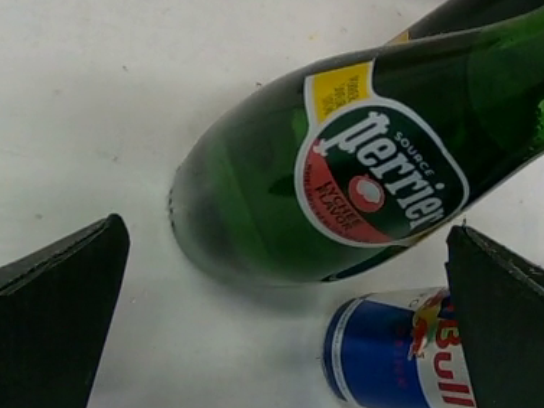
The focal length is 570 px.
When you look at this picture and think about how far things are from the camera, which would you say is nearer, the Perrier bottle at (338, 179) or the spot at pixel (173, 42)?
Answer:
The Perrier bottle at (338, 179)
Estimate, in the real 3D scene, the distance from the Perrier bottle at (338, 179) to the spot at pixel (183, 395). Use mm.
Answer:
Roughly 126 mm
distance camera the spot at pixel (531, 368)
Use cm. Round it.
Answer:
Roughly 9 cm
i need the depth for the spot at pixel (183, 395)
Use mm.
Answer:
Roughly 221 mm
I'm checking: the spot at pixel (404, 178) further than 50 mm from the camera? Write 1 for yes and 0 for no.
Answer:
1
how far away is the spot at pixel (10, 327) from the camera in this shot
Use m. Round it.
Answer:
Roughly 0.10 m
